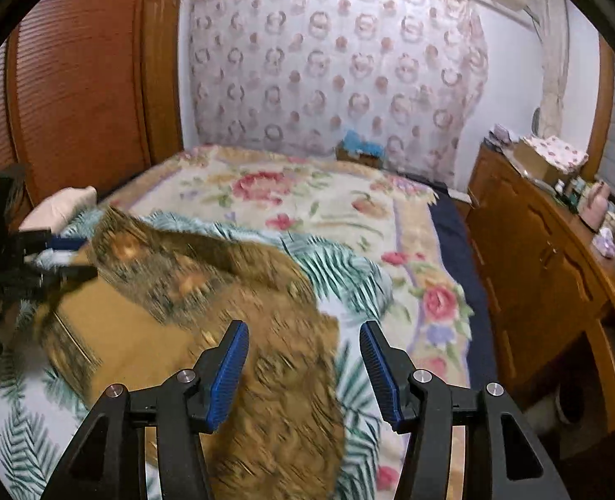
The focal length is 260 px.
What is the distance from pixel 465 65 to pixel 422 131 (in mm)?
646

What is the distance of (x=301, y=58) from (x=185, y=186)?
1316mm

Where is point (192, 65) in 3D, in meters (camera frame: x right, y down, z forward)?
(-0.941, -1.544, 1.585)

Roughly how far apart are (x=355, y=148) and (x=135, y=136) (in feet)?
4.484

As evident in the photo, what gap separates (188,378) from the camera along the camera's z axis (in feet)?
0.230

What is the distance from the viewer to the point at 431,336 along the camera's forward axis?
50.5 centimetres

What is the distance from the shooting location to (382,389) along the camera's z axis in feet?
0.258

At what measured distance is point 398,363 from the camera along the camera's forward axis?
8.4 centimetres

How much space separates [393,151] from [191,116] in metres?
1.693

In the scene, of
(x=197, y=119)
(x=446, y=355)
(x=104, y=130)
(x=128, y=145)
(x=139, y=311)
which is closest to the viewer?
(x=139, y=311)

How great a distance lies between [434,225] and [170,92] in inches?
79.68

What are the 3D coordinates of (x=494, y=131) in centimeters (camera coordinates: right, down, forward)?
(134.0, -87.3, 136.4)

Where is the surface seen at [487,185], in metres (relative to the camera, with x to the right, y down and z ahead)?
(1.235, -0.456, 1.430)

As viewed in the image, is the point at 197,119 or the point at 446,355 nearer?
the point at 446,355

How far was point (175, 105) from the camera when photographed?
1697 millimetres

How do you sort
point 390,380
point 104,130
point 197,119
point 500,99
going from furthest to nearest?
point 197,119 > point 500,99 > point 104,130 > point 390,380

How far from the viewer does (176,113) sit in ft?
5.748

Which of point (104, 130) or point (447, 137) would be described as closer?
point (104, 130)

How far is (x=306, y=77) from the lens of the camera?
1563 mm

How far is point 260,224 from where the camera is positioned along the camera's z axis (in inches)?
29.39

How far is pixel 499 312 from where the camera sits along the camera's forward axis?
1.089 metres

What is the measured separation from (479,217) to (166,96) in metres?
2.403
